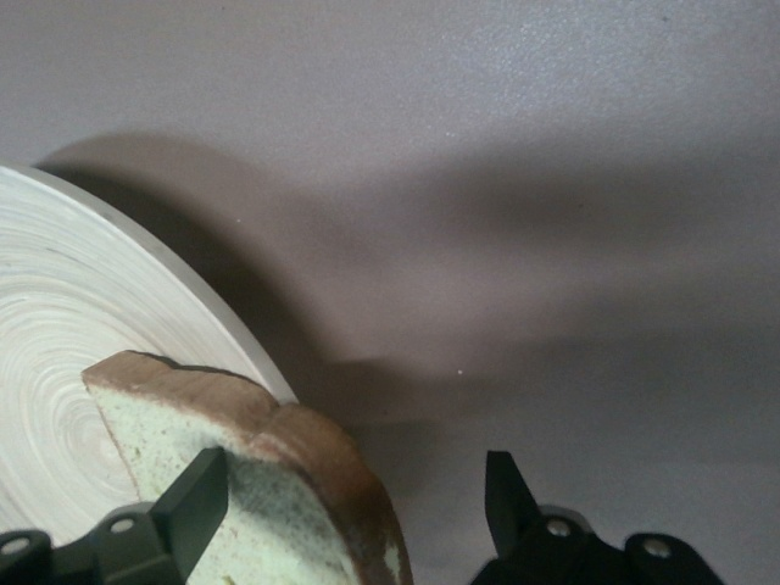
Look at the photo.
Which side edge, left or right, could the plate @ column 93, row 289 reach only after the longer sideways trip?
Right
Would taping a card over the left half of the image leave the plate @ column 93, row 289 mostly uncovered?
No
